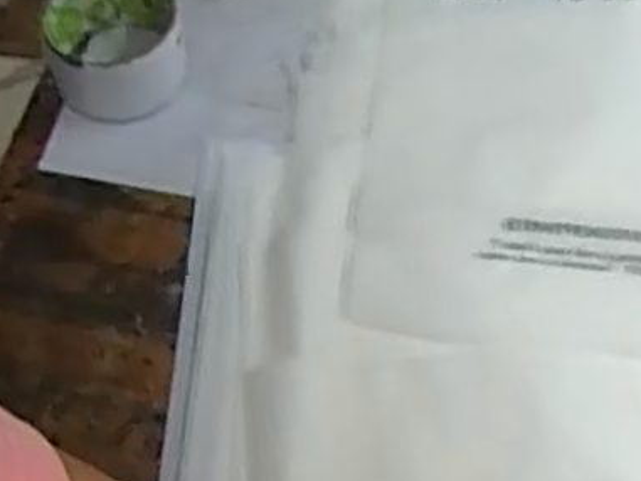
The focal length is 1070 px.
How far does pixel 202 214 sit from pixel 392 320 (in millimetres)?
123

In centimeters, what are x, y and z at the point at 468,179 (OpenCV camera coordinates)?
(8.2, -3.4, 60.0)

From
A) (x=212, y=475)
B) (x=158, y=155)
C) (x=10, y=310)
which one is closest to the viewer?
(x=212, y=475)

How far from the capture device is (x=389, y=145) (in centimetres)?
61.4

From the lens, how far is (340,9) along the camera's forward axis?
2.241ft

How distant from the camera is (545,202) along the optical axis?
59.3cm

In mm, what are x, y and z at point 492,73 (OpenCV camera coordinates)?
(104, -101, 653)

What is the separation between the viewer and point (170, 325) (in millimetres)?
560

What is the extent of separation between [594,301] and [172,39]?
0.919 feet

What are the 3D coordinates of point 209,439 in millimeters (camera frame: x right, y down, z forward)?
(-55, 98, 519)

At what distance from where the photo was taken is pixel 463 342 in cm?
55.9

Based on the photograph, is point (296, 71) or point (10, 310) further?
point (296, 71)

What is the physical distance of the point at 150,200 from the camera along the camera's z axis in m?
0.606

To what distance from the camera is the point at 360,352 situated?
21.75 inches

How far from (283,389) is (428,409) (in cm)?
7.4

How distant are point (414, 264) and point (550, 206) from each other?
8.4cm

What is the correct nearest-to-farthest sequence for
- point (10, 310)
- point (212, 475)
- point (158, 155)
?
point (212, 475) < point (10, 310) < point (158, 155)

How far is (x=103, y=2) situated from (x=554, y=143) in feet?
0.933

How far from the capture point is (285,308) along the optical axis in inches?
22.02

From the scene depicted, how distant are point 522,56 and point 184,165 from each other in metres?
0.218

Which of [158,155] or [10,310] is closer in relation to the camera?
[10,310]

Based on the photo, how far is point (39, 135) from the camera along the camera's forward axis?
2.065 feet

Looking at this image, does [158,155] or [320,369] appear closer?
[320,369]
